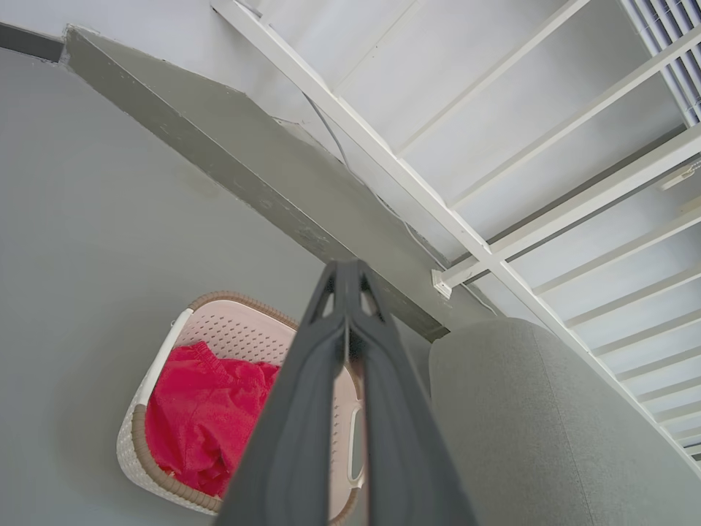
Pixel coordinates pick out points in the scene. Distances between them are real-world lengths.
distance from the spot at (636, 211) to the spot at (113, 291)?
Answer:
around 128.8cm
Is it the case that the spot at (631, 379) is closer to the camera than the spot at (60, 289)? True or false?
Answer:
false
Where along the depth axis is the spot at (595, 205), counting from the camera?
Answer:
around 83.2cm
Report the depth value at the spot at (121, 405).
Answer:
around 41.7cm
